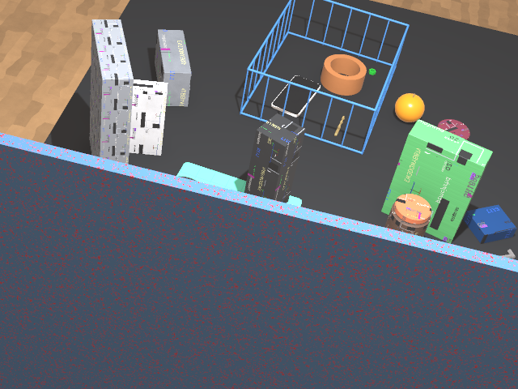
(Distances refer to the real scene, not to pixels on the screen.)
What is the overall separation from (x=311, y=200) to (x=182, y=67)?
430 millimetres

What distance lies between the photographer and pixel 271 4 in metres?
2.394

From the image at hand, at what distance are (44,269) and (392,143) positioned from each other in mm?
1055

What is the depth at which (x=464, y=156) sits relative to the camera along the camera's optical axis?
1679mm

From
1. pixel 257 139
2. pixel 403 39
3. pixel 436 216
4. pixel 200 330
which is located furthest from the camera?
pixel 403 39

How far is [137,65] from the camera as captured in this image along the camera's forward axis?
6.893 ft

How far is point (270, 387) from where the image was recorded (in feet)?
4.251

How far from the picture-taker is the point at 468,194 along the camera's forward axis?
1.722 meters

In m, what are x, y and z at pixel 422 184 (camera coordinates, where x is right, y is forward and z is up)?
(0.336, 1.762, 0.021)

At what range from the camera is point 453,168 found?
1703mm

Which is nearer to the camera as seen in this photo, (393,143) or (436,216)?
(436,216)

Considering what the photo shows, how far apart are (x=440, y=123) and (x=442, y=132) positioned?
214 millimetres

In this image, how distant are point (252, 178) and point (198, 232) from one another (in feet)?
2.164

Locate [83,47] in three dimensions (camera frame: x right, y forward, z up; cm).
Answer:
(-65.7, 322.3, 55.1)

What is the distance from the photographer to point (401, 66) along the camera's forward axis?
2.270m

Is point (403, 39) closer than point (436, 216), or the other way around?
point (436, 216)

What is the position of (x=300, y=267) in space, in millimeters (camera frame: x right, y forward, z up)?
(54, 1106, -93)

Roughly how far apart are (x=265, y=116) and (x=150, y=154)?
0.313 meters

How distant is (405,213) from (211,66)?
2.271 ft

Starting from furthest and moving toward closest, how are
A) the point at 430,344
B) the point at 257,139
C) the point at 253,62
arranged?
the point at 253,62 > the point at 257,139 > the point at 430,344

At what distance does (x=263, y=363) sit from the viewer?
49.55 inches

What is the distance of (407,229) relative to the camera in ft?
5.667

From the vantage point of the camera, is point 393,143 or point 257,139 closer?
point 257,139
